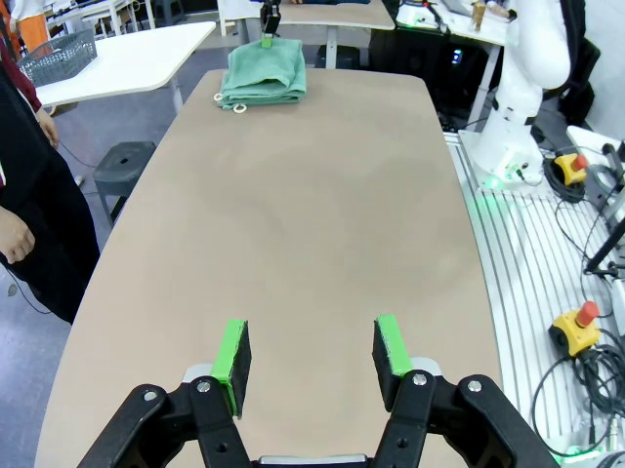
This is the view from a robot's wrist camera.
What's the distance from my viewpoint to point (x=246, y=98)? 75.3cm
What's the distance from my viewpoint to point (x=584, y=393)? 48.2cm
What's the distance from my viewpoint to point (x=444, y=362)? 41.0cm
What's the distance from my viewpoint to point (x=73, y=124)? 233.9cm
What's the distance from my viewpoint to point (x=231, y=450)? 7.6cm
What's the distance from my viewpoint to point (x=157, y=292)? 47.0cm
